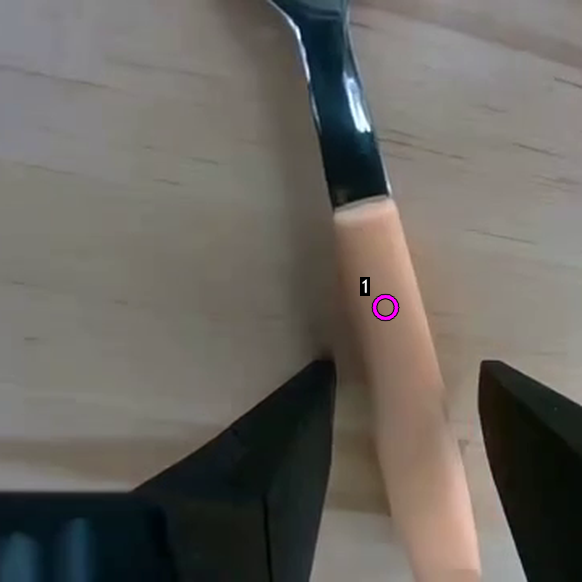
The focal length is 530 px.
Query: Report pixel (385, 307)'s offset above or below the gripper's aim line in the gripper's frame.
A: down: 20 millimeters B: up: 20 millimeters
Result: B: up: 20 millimeters
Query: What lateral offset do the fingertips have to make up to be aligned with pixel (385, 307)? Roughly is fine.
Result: left: 6 millimeters
